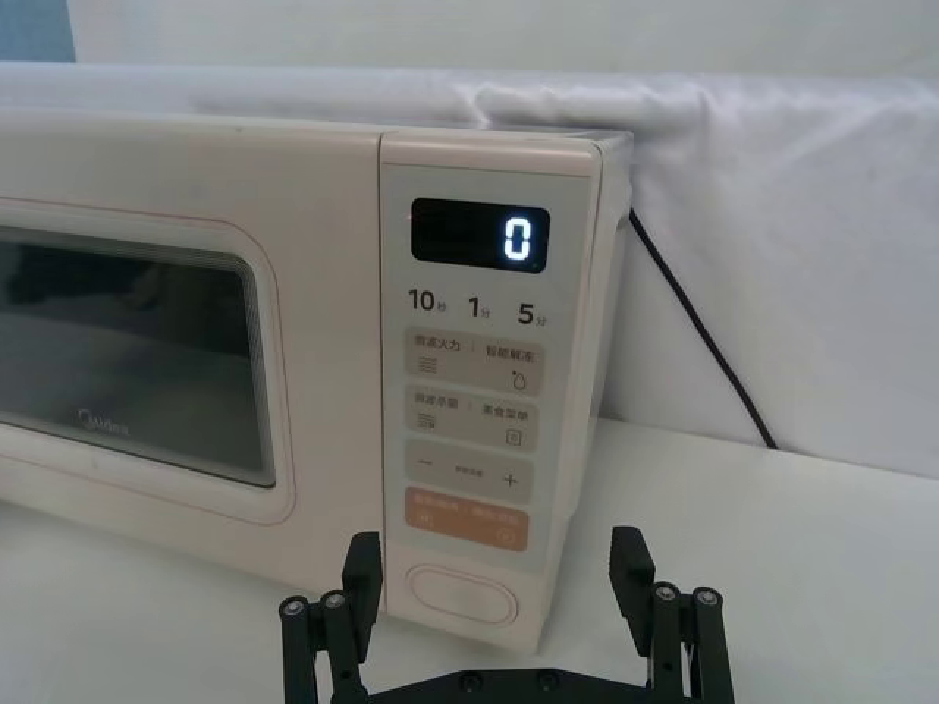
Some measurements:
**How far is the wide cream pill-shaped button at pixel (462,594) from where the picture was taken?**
284 mm

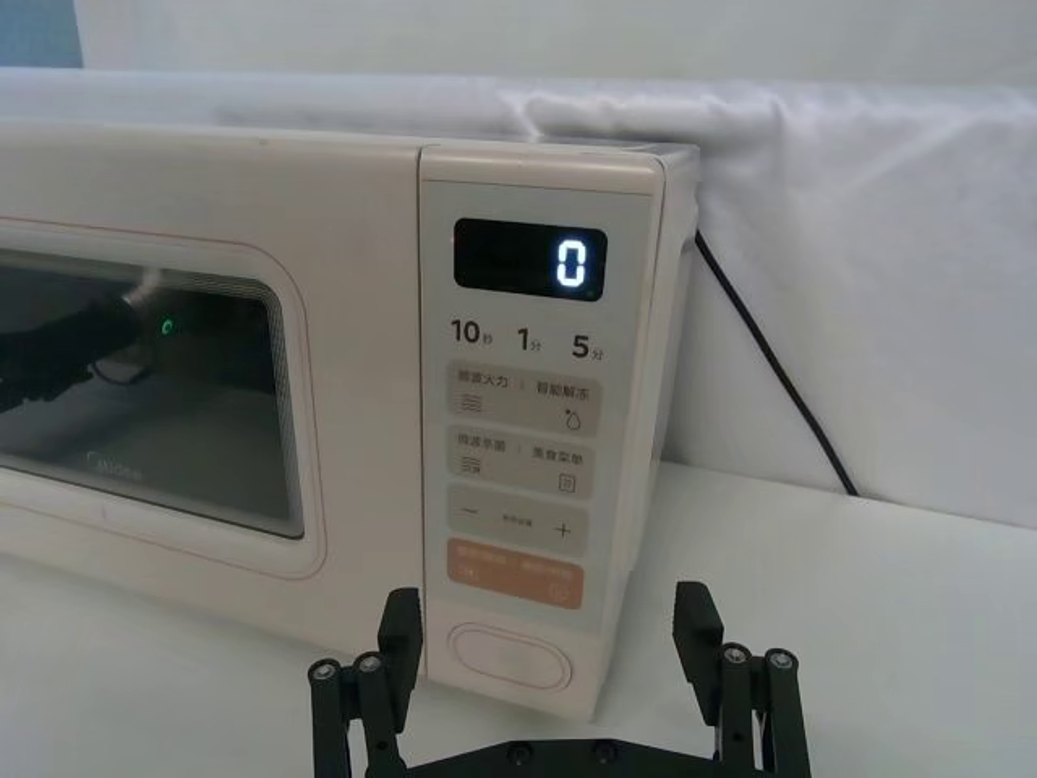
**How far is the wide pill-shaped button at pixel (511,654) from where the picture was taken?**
283 mm

